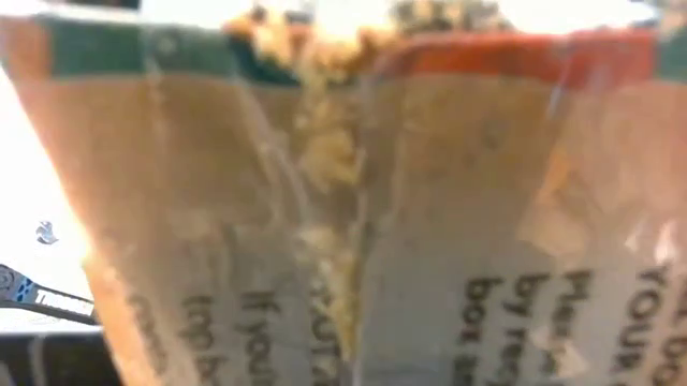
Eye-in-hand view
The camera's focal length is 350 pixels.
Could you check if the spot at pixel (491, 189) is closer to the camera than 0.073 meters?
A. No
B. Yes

B

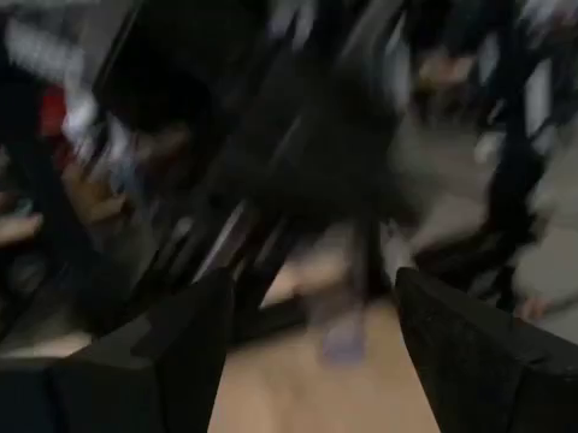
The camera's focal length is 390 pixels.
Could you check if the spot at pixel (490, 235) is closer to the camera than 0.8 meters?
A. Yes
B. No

A

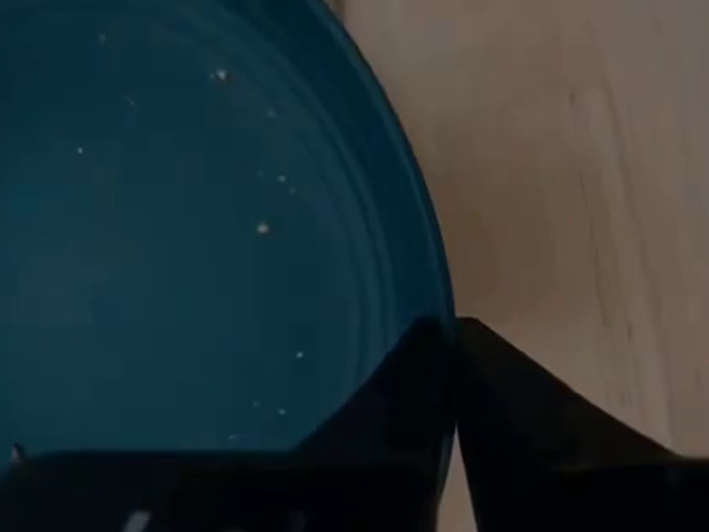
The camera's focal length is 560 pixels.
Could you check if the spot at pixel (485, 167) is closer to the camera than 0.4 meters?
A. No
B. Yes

B

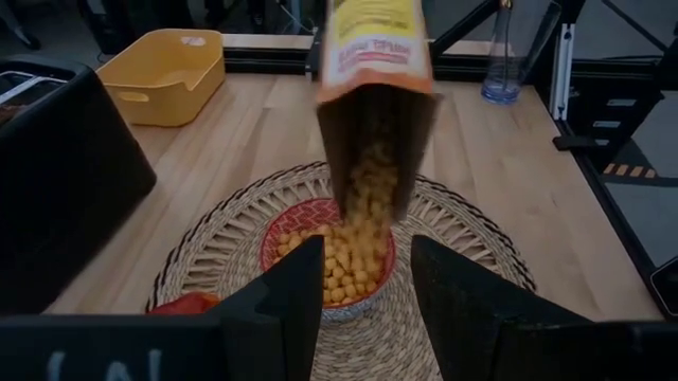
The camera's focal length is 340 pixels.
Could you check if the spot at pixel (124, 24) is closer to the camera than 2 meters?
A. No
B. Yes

A

